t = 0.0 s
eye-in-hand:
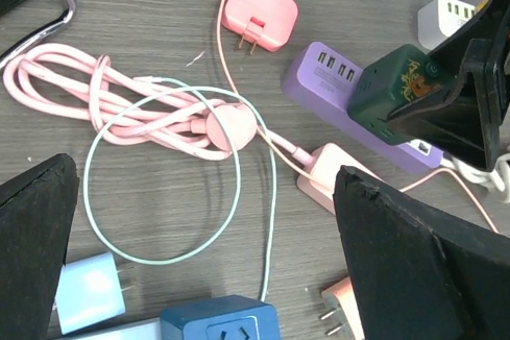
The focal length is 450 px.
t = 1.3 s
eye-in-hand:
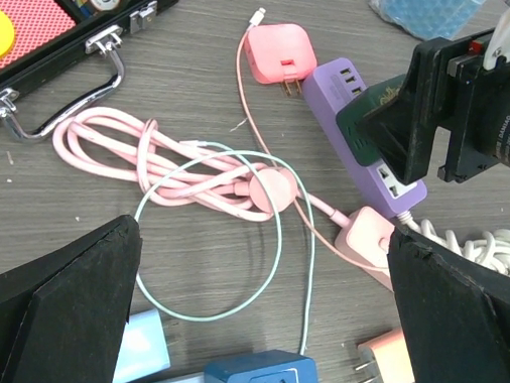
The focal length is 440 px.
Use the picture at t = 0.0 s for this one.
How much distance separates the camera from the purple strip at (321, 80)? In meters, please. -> 0.398 metres.
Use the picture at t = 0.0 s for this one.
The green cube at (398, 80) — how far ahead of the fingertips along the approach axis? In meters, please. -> 0.161 metres.
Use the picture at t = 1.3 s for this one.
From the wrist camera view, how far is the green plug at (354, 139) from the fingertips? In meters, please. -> 0.260 metres.
